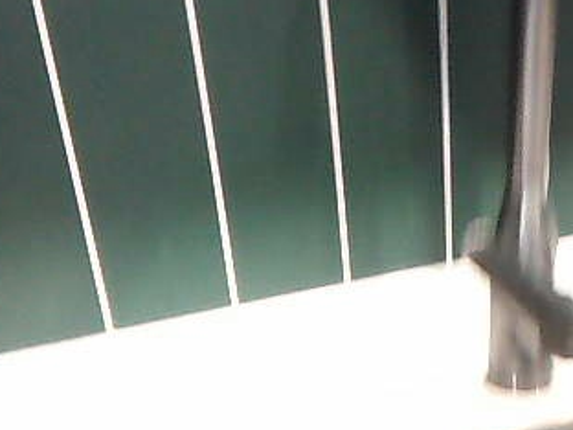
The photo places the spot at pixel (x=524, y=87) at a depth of 46.0 centimetres.
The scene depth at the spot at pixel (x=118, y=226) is 50.9 centimetres.
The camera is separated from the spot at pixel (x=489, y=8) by 53.1 centimetres.
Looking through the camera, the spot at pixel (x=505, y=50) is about 54.4 centimetres away.
